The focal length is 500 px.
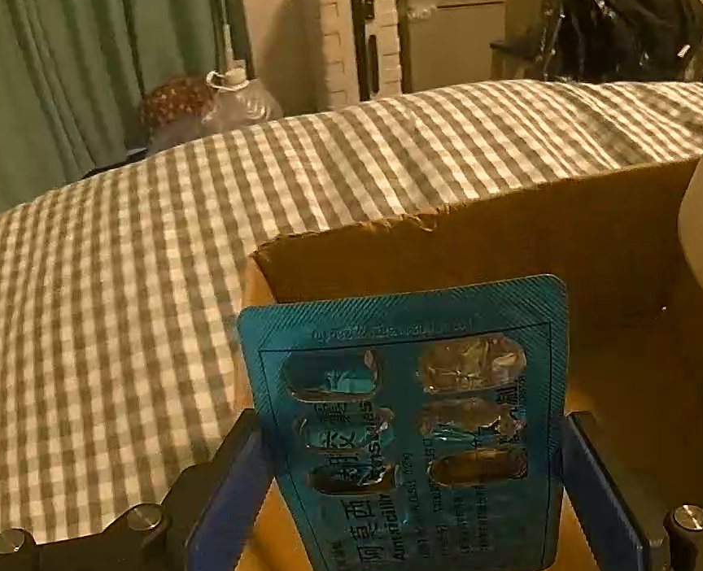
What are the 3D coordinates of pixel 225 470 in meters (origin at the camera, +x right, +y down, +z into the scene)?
(-0.025, 0.035, 0.090)

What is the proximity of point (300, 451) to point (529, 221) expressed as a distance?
14.1cm

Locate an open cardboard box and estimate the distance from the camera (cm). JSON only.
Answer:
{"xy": [631, 254], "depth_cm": 21.5}

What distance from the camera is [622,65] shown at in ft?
3.311

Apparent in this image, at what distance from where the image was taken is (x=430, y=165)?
14.52 inches

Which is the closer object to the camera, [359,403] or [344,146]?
[359,403]

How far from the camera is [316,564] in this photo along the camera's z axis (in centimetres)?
12.7

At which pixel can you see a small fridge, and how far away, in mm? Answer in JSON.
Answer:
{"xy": [448, 6], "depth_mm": 1572}

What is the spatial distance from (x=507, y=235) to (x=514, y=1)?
1.976m

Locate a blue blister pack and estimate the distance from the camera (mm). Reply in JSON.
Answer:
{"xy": [412, 433], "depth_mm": 106}

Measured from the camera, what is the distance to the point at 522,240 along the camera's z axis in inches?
8.14

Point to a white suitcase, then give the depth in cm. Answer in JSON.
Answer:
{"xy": [355, 38], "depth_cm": 153.0}

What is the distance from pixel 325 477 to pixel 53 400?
0.267 meters

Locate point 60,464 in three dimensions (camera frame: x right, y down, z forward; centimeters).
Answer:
(-18.5, 10.9, 26.0)

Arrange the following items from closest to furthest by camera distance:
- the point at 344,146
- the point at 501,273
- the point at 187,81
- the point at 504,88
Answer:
the point at 501,273 < the point at 344,146 < the point at 504,88 < the point at 187,81

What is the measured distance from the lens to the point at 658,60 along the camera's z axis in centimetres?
96.1

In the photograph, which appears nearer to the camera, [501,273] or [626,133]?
[501,273]

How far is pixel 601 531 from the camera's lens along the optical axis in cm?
7.7

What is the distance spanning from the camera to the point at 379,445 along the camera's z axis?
0.355 feet

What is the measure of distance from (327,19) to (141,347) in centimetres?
146.8

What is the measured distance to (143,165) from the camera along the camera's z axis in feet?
1.412
